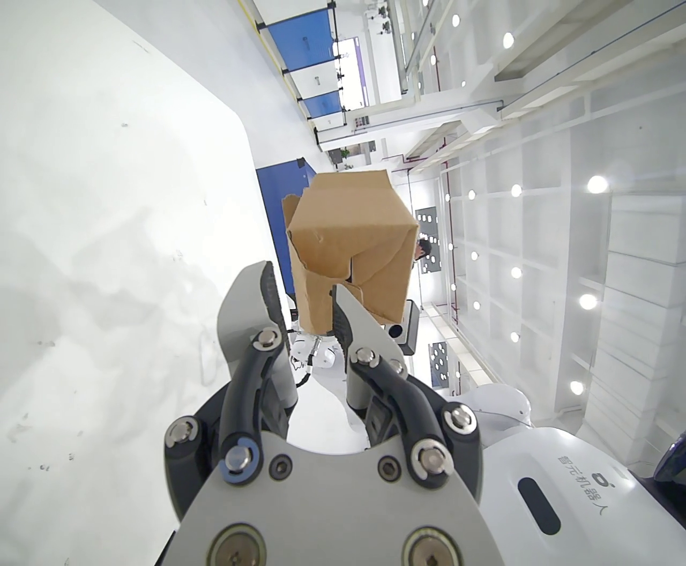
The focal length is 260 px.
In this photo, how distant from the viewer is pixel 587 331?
363.5 cm

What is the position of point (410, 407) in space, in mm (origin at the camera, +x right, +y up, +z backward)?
(22, -34, -73)

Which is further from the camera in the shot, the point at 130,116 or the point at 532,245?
the point at 532,245

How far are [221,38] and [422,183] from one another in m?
5.936

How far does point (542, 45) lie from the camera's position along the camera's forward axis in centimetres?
325.1

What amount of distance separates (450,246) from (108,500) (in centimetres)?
774.9

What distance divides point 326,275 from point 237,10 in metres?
3.963

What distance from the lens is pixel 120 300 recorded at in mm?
256

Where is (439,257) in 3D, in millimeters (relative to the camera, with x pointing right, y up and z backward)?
(2942, 895, -7100)

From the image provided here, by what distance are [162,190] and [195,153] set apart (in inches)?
5.33

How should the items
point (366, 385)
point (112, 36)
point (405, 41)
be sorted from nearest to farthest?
point (366, 385) < point (112, 36) < point (405, 41)

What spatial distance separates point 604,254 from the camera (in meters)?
3.202

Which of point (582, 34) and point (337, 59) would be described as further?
point (337, 59)

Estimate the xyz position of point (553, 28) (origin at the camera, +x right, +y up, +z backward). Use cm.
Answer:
(291.5, 347.2, -293.3)

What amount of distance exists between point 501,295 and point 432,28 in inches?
212.84

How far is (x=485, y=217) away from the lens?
5592mm

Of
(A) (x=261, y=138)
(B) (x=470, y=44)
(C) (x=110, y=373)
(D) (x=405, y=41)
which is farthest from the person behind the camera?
(D) (x=405, y=41)

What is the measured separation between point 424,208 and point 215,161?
732.4 centimetres

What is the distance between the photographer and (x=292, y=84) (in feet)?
14.427

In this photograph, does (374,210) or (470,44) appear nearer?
(374,210)

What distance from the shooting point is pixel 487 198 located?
5433mm

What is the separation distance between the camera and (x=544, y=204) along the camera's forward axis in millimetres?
3981

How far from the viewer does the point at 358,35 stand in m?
5.065
